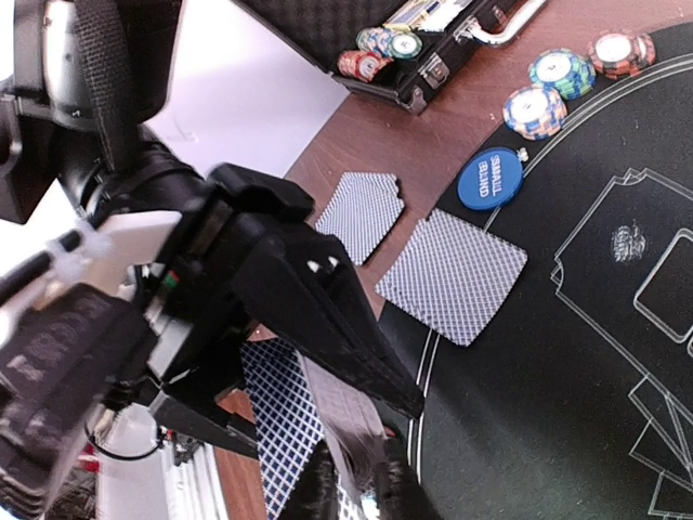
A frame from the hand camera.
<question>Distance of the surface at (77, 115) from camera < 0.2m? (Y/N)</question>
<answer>Y</answer>
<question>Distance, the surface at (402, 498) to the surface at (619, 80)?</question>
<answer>Approximately 0.268m</answer>
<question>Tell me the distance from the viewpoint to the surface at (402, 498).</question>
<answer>Approximately 0.062m</answer>
